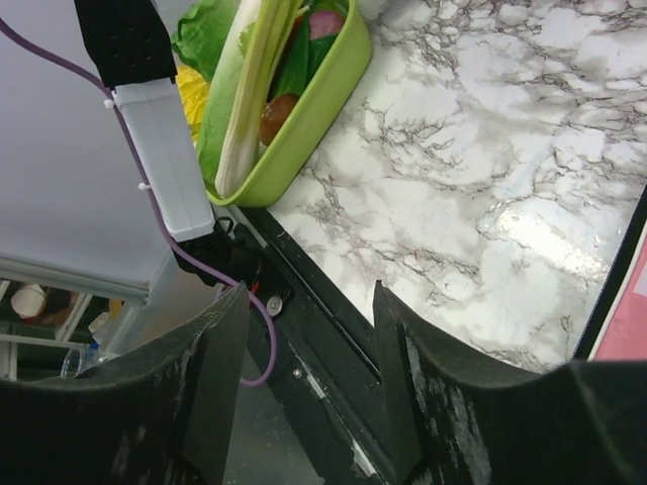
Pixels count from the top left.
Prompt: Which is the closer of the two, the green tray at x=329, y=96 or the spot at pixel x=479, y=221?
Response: The spot at pixel x=479, y=221.

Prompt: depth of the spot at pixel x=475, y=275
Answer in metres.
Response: 0.376 metres, roughly.

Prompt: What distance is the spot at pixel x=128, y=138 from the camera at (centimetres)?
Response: Maybe 38.6 centimetres.

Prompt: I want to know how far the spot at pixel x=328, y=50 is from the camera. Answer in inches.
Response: 20.7 inches.

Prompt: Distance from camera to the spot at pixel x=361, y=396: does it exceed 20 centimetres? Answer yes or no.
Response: Yes.

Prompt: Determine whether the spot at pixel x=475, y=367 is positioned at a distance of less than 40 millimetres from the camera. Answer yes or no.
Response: No.

